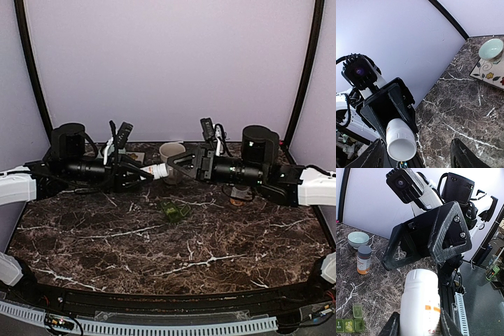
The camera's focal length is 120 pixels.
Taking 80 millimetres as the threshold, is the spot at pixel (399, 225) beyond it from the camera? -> Yes.
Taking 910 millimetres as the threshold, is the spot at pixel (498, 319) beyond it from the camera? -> No.
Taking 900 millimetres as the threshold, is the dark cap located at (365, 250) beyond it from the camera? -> No.
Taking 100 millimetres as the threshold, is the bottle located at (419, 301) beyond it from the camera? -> No.
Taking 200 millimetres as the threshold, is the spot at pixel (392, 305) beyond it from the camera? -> Yes.
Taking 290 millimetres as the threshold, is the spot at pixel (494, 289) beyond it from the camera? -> Yes.
